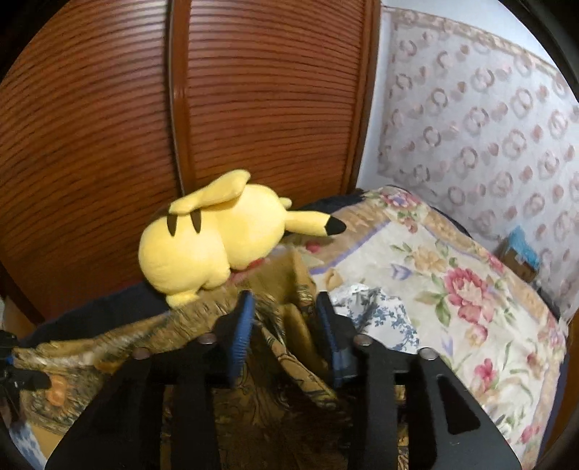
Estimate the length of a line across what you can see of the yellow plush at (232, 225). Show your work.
Real size ~ 20.9 cm
Edge pixels: (213, 181), (250, 263)
Size in pixels = sqrt((250 - 213)**2 + (263 - 181)**2) = 90 px
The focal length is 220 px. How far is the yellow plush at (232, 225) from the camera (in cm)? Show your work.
Distance from the camera = focal length * real size / size in pixels = 220 * 20.9 / 90 = 51.1 cm
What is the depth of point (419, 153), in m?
1.39
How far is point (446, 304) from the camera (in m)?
0.54
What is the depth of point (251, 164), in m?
0.63
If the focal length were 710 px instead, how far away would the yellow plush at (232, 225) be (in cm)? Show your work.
Distance from the camera = focal length * real size / size in pixels = 710 * 20.9 / 90 = 164.9 cm
